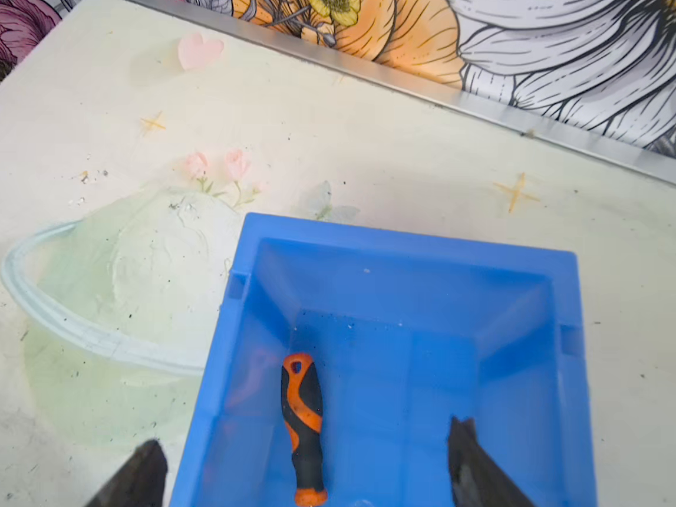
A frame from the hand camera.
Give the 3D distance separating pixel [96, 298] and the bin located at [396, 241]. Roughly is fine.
about 0.25 meters
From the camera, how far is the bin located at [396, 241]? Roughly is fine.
about 0.19 meters
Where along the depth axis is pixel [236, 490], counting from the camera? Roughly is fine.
about 0.21 meters
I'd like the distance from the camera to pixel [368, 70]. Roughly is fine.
about 0.39 meters
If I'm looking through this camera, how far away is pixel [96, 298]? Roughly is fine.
about 0.30 meters
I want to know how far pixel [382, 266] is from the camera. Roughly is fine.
about 0.20 meters
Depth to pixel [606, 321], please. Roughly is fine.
about 0.28 meters
